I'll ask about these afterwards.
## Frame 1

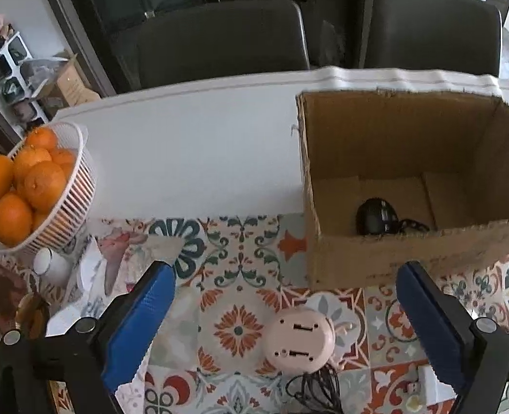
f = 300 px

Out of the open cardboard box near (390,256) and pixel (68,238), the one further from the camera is pixel (68,238).
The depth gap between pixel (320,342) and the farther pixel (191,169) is 17.4cm.
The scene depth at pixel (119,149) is 48.2cm.
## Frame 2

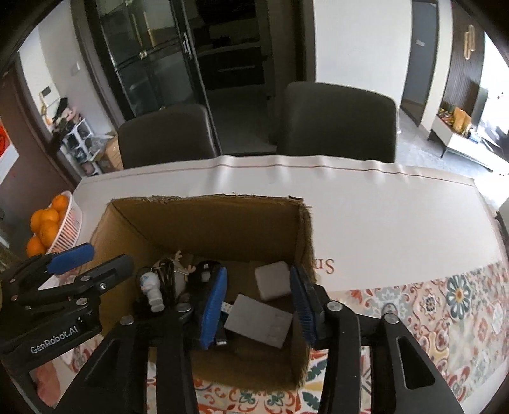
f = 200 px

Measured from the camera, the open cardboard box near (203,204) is 17.7cm away.
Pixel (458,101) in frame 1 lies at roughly 23.5cm from the camera.
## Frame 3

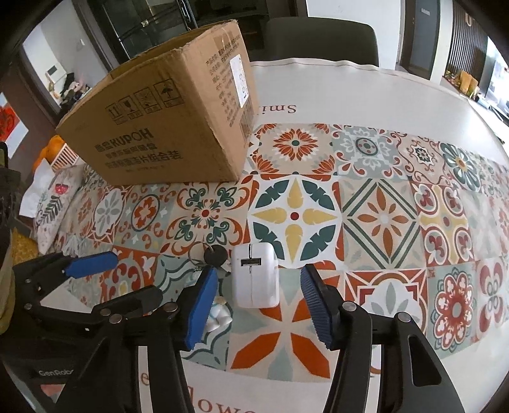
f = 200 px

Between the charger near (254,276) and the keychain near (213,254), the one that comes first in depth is the charger.
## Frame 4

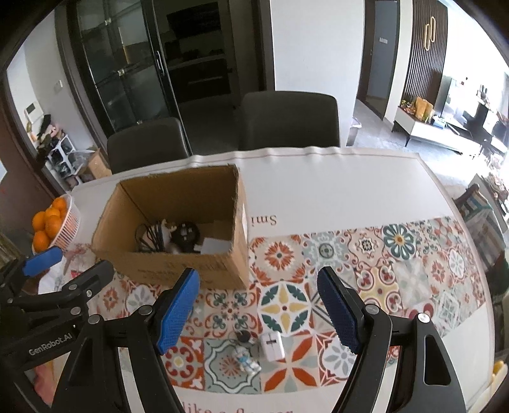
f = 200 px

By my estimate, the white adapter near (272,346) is 22.8cm from the camera.
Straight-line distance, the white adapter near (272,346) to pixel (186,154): 59.2cm.
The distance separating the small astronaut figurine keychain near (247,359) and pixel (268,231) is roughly 24.5cm.
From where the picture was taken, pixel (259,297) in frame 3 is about 11.5cm away.
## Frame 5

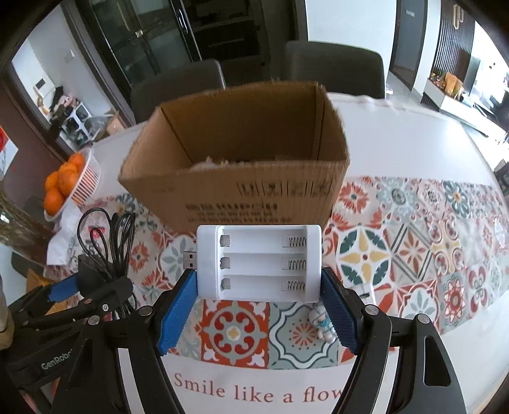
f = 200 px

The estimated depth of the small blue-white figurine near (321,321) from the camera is 19.8cm.
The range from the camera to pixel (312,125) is 25.9cm.
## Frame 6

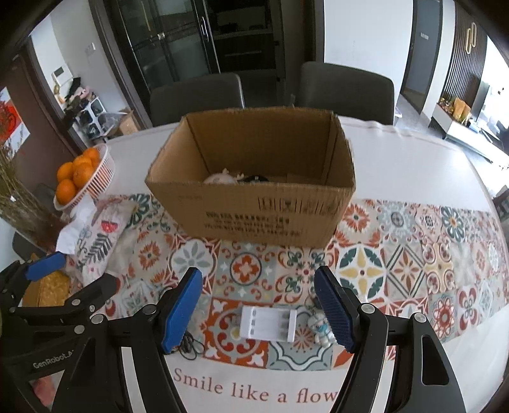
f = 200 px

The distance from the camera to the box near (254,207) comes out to 20.8cm.
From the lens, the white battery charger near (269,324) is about 24.1cm away.
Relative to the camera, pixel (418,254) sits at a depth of 26.1cm.
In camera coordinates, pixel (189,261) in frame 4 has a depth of 21.5cm.
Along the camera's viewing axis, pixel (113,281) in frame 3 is 18.6cm out.
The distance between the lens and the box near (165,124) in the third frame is 13.6cm.
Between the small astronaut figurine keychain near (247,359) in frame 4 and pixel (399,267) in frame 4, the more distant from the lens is pixel (399,267) in frame 4.
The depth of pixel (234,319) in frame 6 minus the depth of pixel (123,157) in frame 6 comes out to -25.4cm.
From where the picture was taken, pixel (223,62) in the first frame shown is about 55.0cm away.
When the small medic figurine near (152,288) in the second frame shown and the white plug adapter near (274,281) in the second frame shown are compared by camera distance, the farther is the white plug adapter.
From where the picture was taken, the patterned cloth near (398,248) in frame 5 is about 24.0cm away.
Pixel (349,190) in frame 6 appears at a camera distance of 16.5cm.
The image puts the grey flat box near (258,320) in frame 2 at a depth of 21.1cm.
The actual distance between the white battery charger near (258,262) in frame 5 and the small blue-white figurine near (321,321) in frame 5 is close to 14.6cm.
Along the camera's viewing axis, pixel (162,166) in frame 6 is 23.0cm out.
